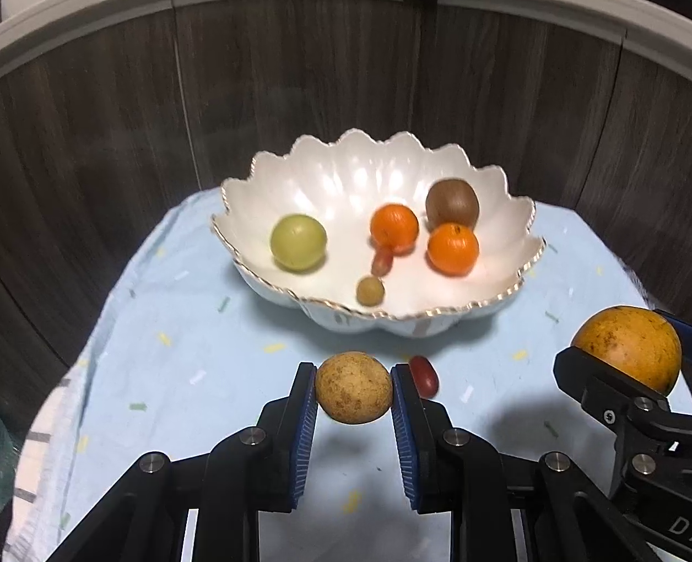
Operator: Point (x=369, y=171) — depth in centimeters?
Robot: 38.4 cm.
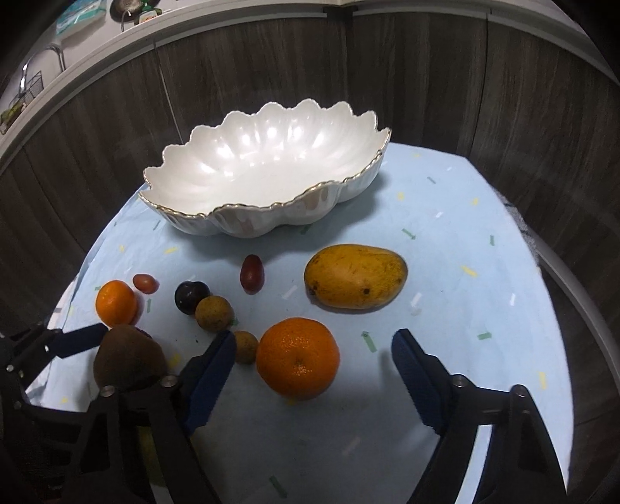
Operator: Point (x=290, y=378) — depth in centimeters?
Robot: 11.3 cm.
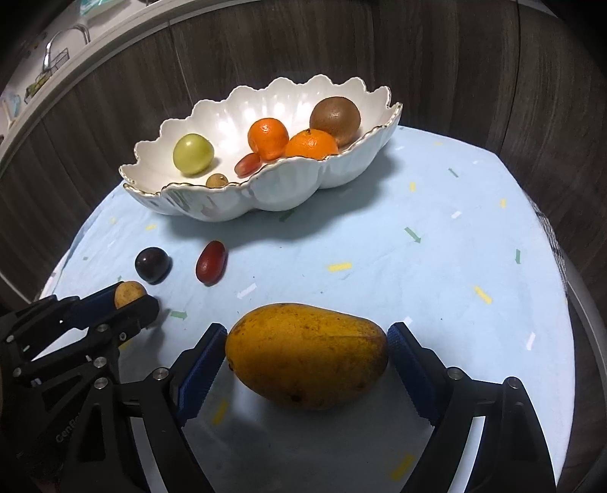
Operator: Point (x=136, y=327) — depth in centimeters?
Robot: 10.4 cm.
